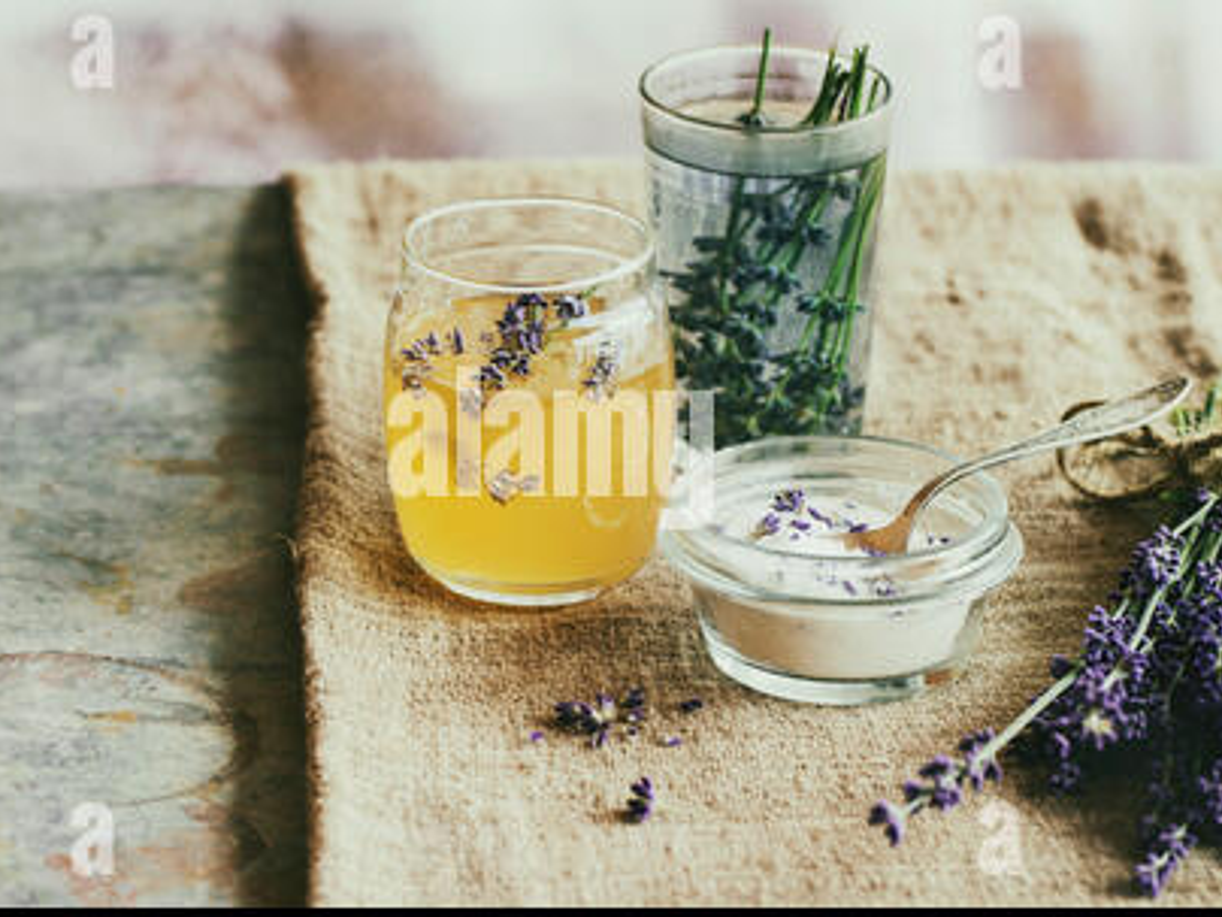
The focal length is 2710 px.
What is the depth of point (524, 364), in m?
0.650
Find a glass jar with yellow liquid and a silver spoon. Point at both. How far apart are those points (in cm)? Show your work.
Glass jar with yellow liquid: at (527, 397), depth ≈ 65.3 cm
Silver spoon: at (1035, 443), depth ≈ 65.2 cm
Gap across the image ≈ 12.3 cm
Depth gap = 65.3 - 65.2 = 0.1 cm
Straight-line distance = sqrt(gap across the image^2 + depth gap^2) = sqrt(12.3^2 + 0.1^2) = 12.3 cm
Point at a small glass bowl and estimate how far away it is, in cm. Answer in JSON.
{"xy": [833, 585], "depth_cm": 62.0}
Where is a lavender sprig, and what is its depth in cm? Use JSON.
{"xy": [603, 715], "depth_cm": 62.9}
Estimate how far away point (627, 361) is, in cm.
66.2
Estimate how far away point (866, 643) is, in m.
0.624
